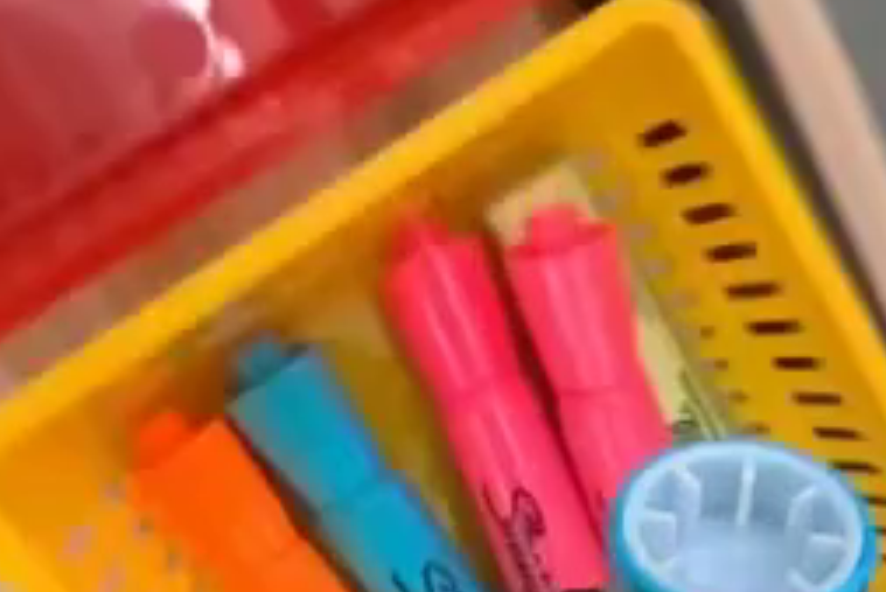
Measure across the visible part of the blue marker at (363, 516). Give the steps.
True size ~ 1.6 cm
Edges: (326, 545), (404, 486)
Size in the image = sqrt((404 - 326)**2 + (545 - 486)**2) = 98 px
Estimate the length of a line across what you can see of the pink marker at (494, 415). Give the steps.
True size ~ 1.4 cm
Edges: (451, 433), (532, 401)
Size in the image = sqrt((532 - 451)**2 + (433 - 401)**2) = 87 px
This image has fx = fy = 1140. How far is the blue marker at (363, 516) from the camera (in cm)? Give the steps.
Distance = focal length * true size / size in the image = 1140 * 1.6 / 98 = 18.6 cm
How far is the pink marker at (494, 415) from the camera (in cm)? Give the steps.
Distance = focal length * true size / size in the image = 1140 * 1.4 / 87 = 18.3 cm
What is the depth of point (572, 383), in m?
0.179
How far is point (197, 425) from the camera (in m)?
0.179
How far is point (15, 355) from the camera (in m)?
0.182
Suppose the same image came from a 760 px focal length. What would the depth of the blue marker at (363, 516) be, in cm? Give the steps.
Distance = focal length * true size / size in the image = 760 * 1.6 / 98 = 12.4 cm
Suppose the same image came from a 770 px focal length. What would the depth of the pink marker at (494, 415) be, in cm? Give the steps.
Distance = focal length * true size / size in the image = 770 * 1.4 / 87 = 12.4 cm
